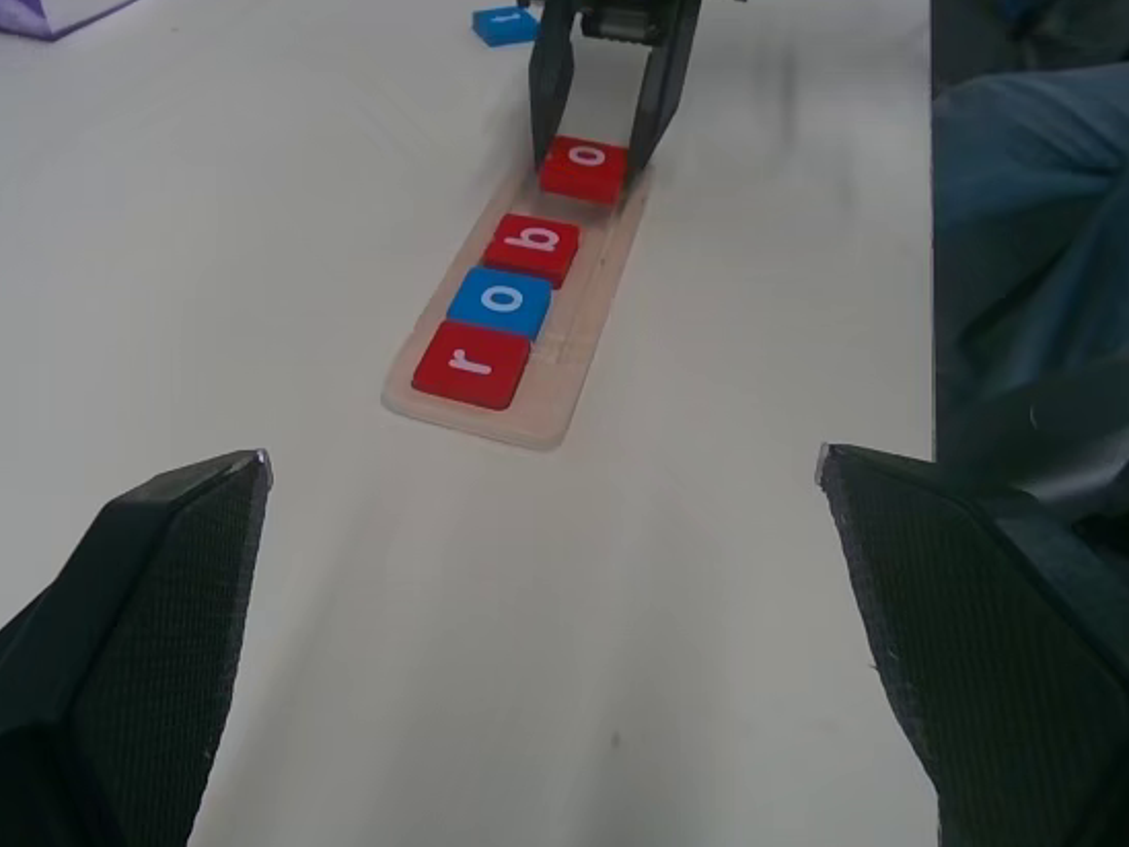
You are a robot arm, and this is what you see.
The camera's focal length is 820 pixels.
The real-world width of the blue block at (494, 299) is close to 28 mm.
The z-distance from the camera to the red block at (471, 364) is 235 mm.
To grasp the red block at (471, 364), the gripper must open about 29 mm.
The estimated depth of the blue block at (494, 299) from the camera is 255 mm.
